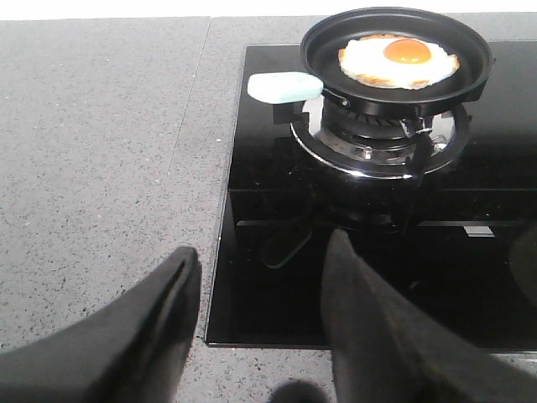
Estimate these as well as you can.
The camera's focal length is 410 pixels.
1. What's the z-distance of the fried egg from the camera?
about 38.2 centimetres
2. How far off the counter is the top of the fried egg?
about 8.2 centimetres
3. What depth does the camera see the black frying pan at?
about 41.0 centimetres
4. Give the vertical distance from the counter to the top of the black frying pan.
about 9.1 centimetres
